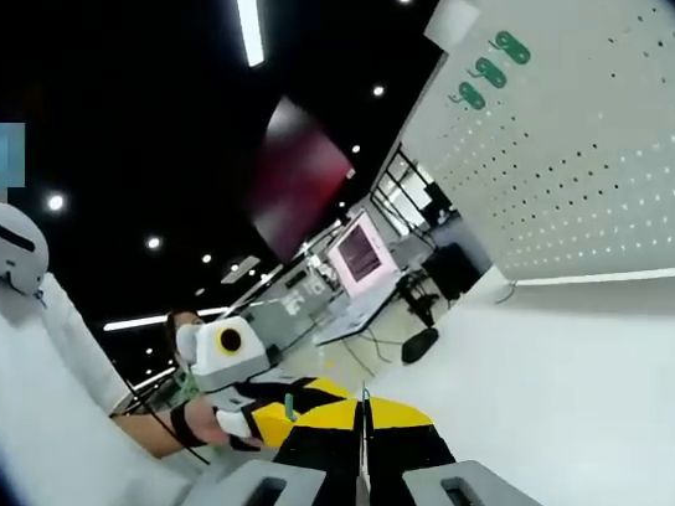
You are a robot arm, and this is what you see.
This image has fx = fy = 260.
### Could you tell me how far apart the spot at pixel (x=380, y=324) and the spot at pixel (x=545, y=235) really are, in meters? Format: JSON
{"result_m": 3.88}

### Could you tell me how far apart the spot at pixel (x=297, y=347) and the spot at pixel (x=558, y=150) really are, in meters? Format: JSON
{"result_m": 5.90}

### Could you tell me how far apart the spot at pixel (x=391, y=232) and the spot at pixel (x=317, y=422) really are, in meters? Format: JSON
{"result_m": 6.33}

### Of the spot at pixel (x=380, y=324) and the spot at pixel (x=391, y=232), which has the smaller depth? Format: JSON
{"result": "spot at pixel (x=380, y=324)"}

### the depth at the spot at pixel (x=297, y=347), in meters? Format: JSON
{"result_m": 5.54}

